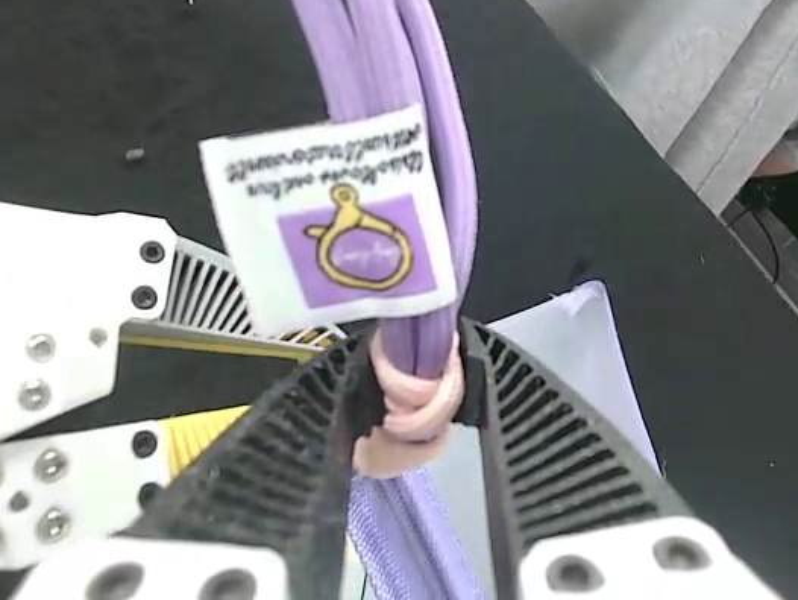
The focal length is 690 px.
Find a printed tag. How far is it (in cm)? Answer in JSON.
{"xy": [326, 208], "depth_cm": 9.5}
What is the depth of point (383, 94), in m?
0.097
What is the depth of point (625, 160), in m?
0.450
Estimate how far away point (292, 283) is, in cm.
9.7
